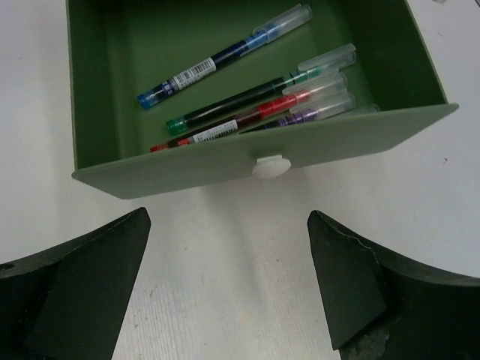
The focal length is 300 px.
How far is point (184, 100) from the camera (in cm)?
20.1
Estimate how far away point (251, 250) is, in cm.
31.9
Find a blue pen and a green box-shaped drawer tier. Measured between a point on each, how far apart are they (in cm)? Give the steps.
Blue pen: pixel (298, 14), depth ≈ 21.3 cm
Green box-shaped drawer tier: pixel (130, 44), depth ≈ 21.1 cm
Gap across the image ≈ 12.4 cm
Depth gap = 21.3 - 21.1 = 0.2 cm
Distance = √(gap across the image² + depth gap²) = √(12.4² + 0.2²) = 12.4 cm
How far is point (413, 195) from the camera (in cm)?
34.1
